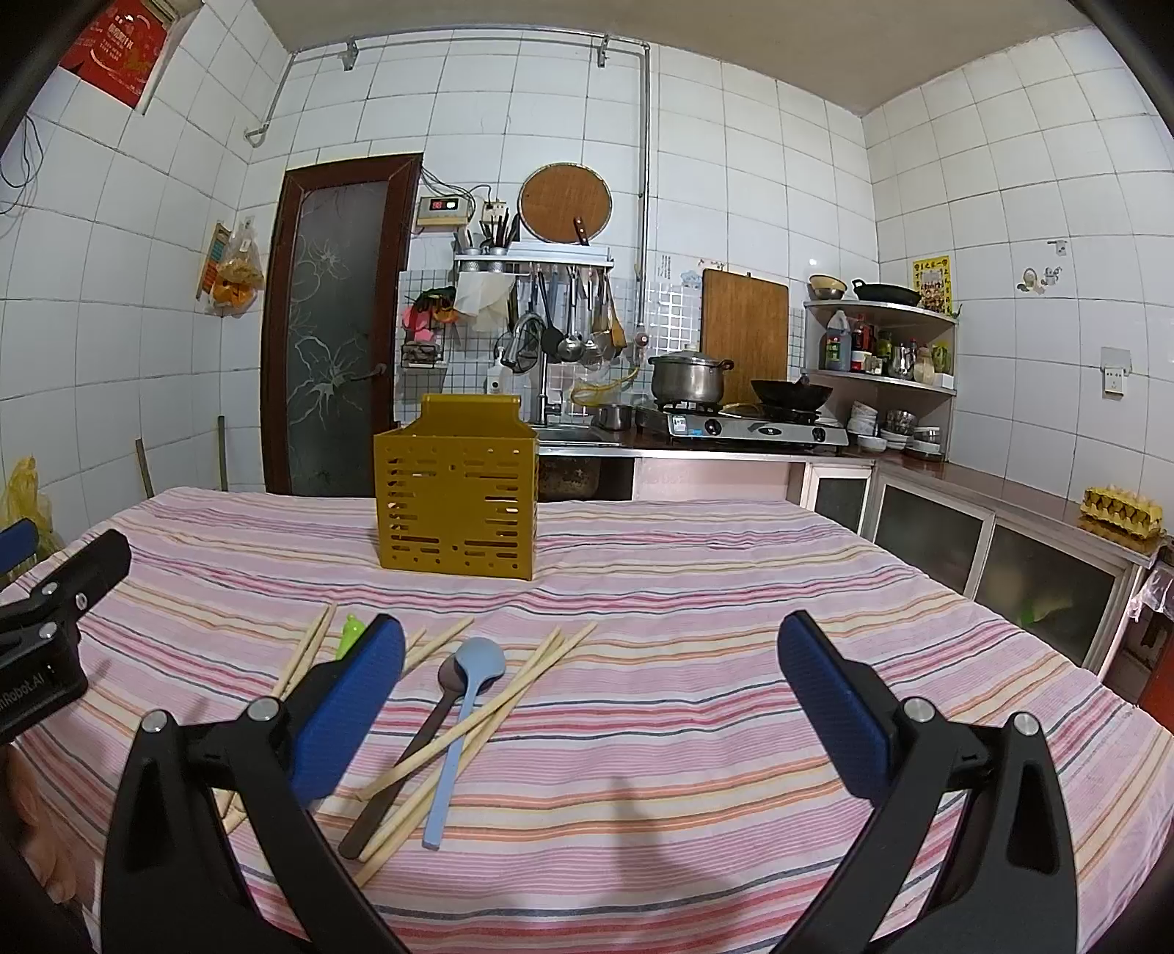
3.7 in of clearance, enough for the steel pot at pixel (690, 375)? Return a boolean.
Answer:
False
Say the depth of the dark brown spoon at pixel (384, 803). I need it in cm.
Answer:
14.8 cm.
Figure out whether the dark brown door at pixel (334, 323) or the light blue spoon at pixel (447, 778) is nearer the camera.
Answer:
The light blue spoon.
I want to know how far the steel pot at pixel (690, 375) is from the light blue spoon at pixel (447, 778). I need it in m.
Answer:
1.361 m.
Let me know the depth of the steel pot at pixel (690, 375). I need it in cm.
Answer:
138.4 cm.
